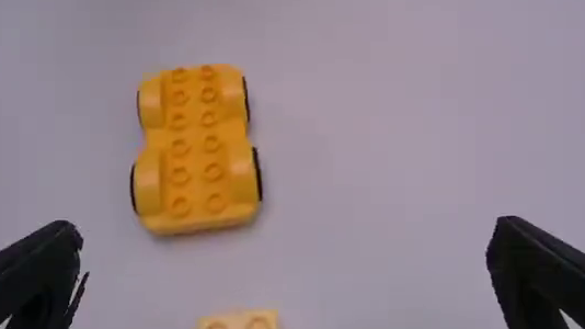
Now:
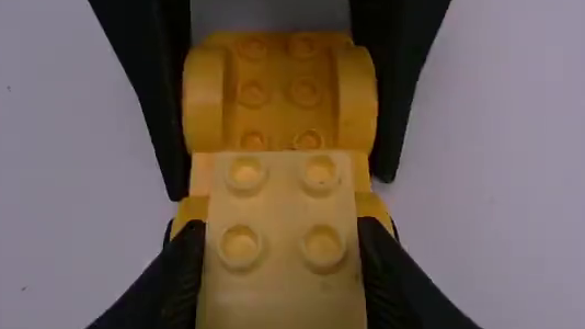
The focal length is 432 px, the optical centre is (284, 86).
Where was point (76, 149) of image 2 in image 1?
[60, 184]
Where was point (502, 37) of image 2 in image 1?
[309, 61]
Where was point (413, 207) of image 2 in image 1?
[277, 160]
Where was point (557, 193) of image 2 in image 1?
[352, 133]
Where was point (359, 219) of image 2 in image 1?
on the gripper
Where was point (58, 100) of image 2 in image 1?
[39, 159]
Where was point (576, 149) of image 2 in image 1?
[358, 109]
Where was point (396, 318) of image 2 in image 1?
on the gripper
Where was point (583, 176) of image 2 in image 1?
[364, 121]
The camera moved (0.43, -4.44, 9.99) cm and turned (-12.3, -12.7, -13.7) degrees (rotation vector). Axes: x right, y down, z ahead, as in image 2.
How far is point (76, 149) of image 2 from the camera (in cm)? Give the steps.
In image 1: (60, 184)
Lens distortion: small
With the camera's turn undone = (60, 184) rotated by (12.3, 12.7, 13.7) degrees = (168, 47)
Disparity in y = 47 - 149 = -102 px
Pixels from centre = 47 - 86 = -39 px
Depth = (focal length * move down - pixels from centre * move ahead) / disparity = (432 * (-4.44) - (-39) * 9.99) / (-102) = (-1918.08 - (-389.61)) / (-102) = -1528.47 / (-102) = 15.0 cm
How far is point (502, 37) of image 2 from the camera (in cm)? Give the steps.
In image 1: (309, 61)
Lens distortion: small
With the camera's turn undone = (309, 61) rotated by (12.3, 12.7, 13.7) degrees = (428, -18)
Disparity in x = 428 - 502 = -74 px
Pixels from centre = 428 - 284 = 144 px
Depth = (focal length * move right - pixels from centre * move ahead) / disparity = (432 * 0.43 - 144 * 9.99) / (-74) = (185.76 - 1438.56) / (-74) = -1252.8 / (-74) = 16.9 cm
